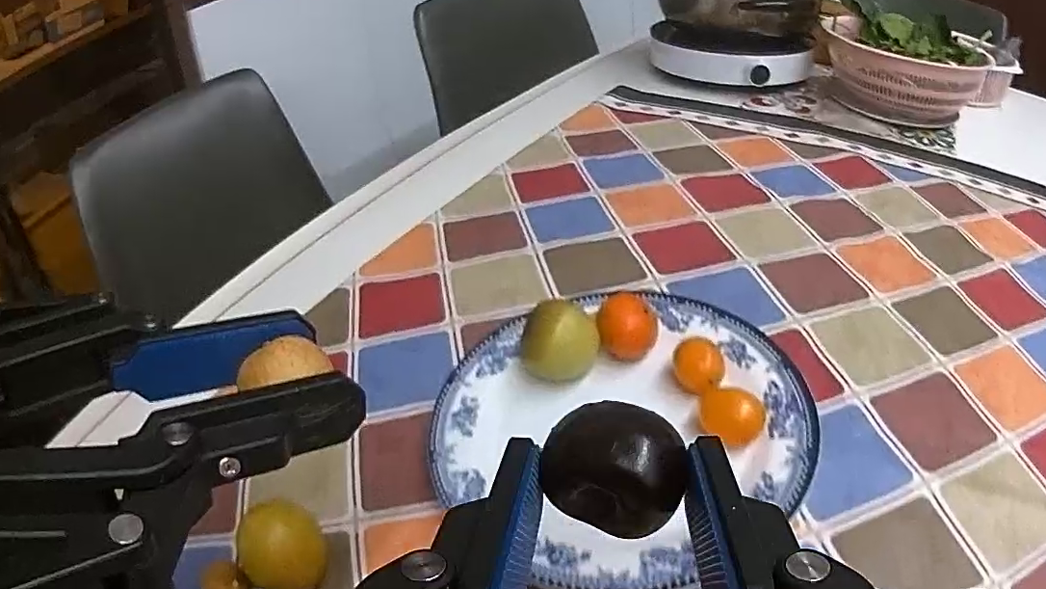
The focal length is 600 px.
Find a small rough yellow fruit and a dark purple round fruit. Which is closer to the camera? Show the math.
Small rough yellow fruit: pixel (279, 547), depth ≈ 22.8 cm
Dark purple round fruit: pixel (612, 464), depth ≈ 11.1 cm
Compare the depths: 11.1 < 22.8
Answer: dark purple round fruit
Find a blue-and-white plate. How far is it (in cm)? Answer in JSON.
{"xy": [488, 403], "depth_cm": 34.1}
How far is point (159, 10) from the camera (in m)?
0.721
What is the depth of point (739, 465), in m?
0.305
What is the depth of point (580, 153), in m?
0.626
